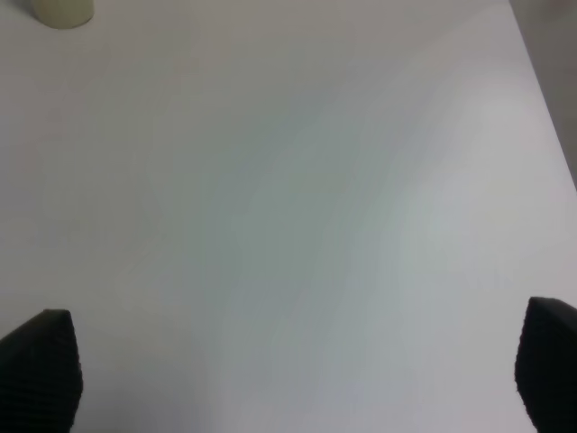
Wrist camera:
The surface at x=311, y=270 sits 377 millimeters from the camera.
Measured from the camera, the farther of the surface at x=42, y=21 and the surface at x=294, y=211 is the surface at x=42, y=21.
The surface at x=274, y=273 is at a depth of 372 millimeters.
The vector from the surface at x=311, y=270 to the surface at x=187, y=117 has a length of 174 millimeters.
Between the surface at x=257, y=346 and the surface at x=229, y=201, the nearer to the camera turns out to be the surface at x=257, y=346.
